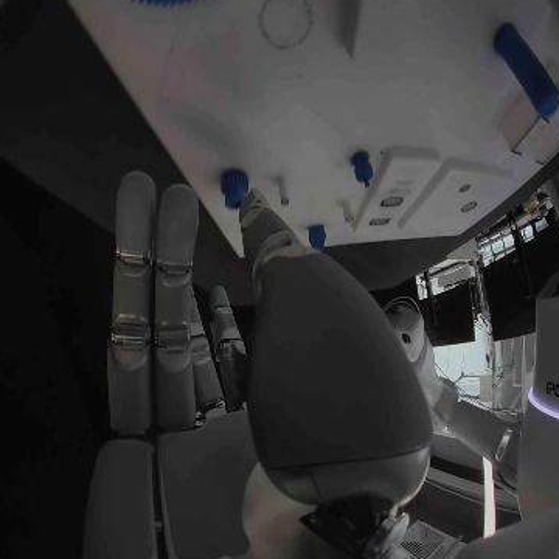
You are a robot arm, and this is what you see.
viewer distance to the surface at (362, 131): 13 cm.
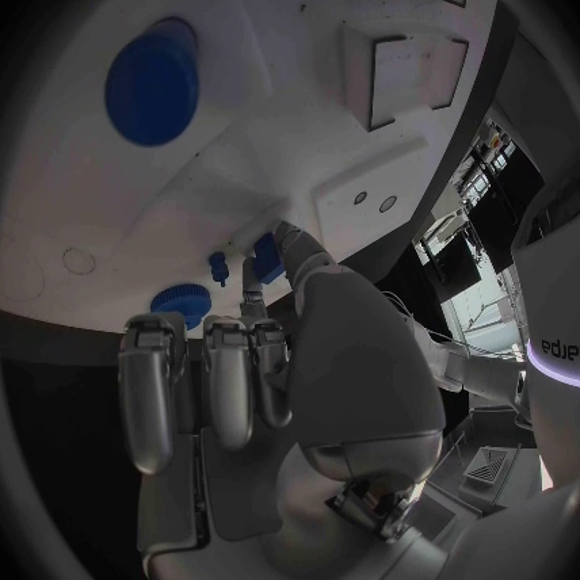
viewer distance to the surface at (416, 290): 137 cm.
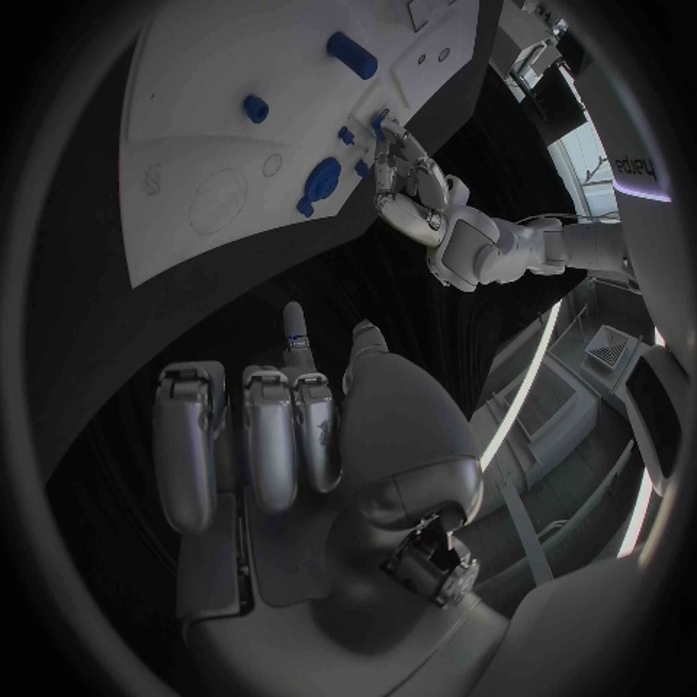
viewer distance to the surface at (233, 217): 17 cm.
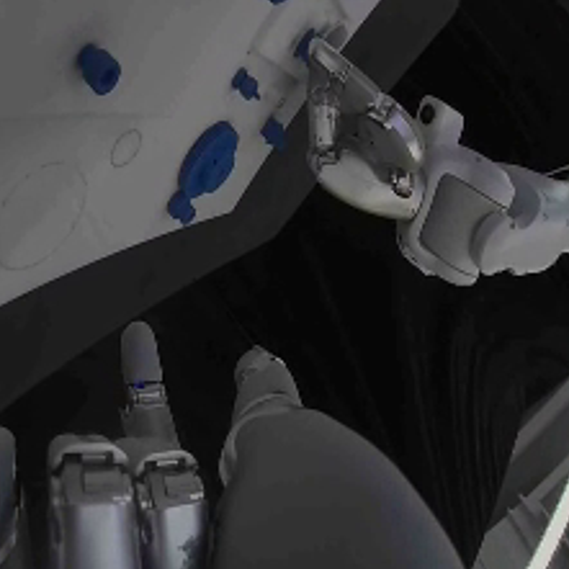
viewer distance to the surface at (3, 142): 12 cm.
